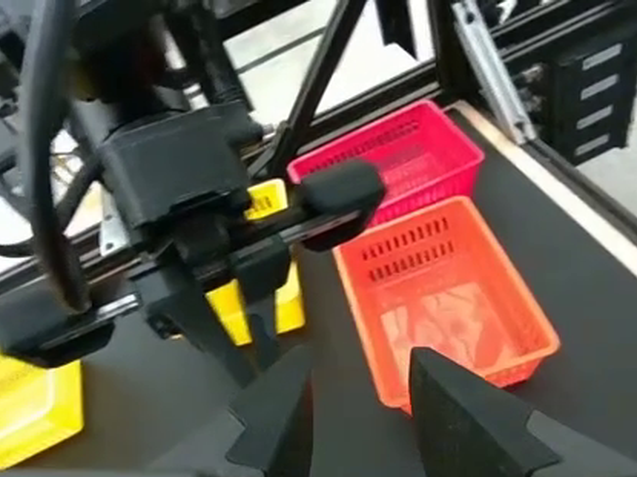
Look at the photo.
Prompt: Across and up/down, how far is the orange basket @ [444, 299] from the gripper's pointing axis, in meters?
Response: 0.091 right and 0.096 down

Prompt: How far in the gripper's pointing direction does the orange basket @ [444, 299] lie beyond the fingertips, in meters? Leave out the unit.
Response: 0.276

